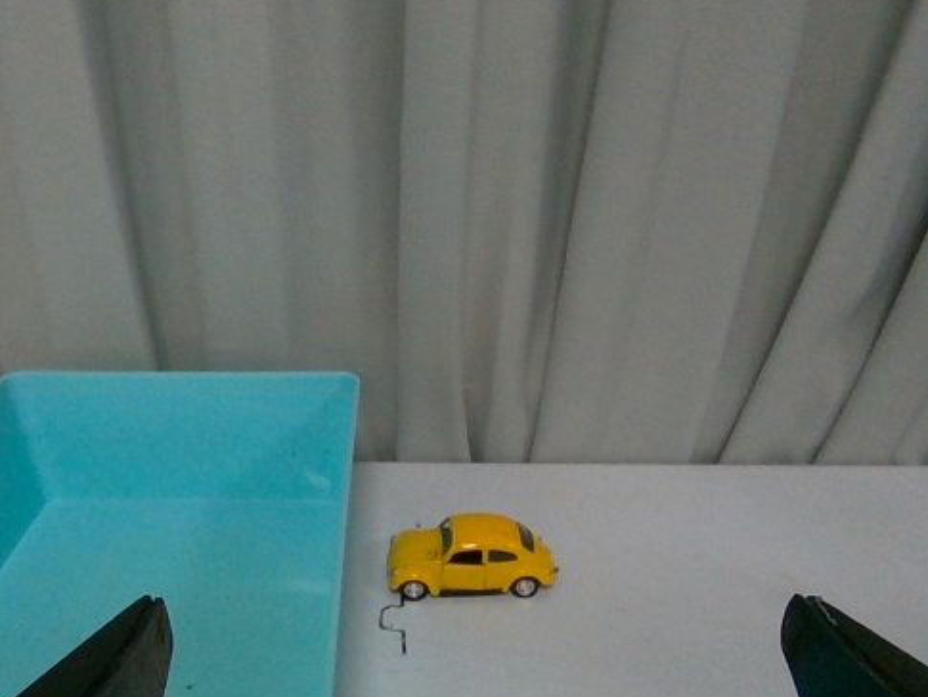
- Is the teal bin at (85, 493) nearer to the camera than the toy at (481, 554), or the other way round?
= toy
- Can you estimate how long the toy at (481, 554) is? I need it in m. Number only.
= 0.101
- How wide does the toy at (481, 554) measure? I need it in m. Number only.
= 0.048
